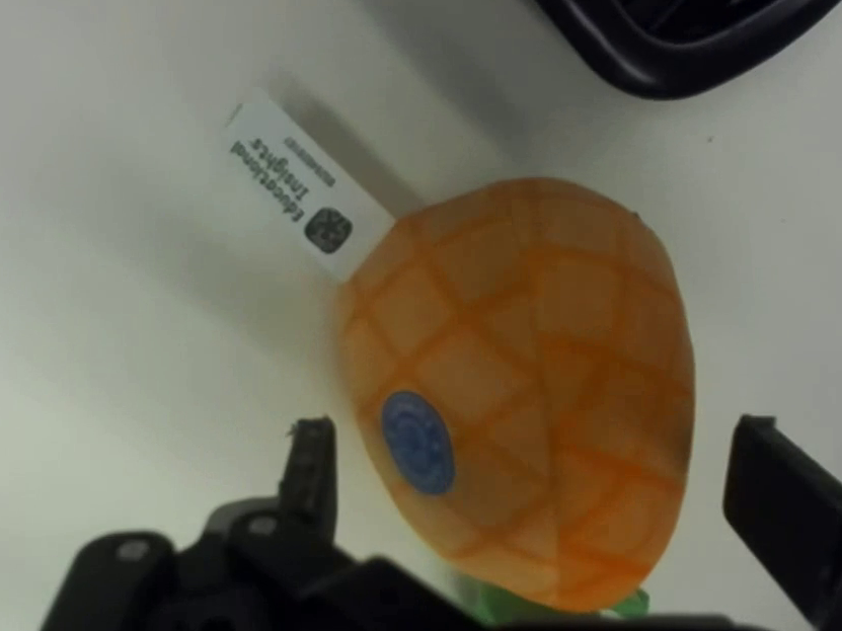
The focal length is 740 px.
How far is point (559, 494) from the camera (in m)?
0.143
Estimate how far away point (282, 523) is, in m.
0.117
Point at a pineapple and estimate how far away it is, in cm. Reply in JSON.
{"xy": [534, 366], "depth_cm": 13.8}
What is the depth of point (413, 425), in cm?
15.4
